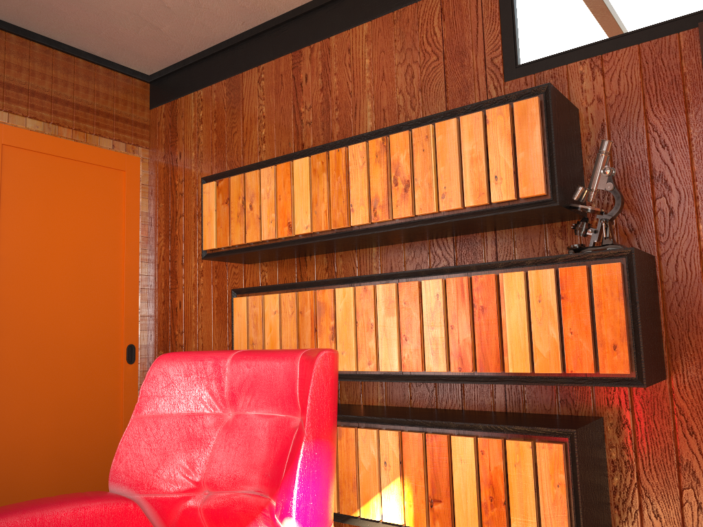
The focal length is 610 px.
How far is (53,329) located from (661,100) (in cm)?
289

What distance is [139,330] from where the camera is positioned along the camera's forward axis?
348 centimetres

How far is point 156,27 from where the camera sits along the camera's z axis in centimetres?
311

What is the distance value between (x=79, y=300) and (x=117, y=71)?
1.34m

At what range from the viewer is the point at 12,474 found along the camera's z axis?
9.42 feet

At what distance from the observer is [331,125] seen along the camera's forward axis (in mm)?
2806

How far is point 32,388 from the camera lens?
2983 mm

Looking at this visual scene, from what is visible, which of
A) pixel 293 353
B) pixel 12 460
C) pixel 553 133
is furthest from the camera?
pixel 12 460

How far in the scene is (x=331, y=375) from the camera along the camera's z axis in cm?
128

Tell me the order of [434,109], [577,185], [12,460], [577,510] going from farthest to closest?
[12,460]
[434,109]
[577,185]
[577,510]

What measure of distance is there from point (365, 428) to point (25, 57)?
8.30 ft

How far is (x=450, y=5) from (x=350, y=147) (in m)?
0.75

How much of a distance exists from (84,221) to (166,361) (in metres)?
2.05

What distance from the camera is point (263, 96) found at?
3.09 meters

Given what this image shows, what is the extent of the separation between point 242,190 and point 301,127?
480mm

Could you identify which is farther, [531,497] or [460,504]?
[460,504]

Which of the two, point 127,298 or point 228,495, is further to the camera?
point 127,298

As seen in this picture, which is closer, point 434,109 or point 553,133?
point 553,133

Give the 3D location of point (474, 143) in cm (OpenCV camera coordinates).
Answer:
(41, -40, 201)

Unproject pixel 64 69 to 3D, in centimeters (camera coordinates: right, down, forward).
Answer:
(-153, -104, 325)

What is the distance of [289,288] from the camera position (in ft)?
8.19

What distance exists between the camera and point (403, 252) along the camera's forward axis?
8.27ft

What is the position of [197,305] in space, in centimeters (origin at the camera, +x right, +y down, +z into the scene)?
(-83, 23, 327)
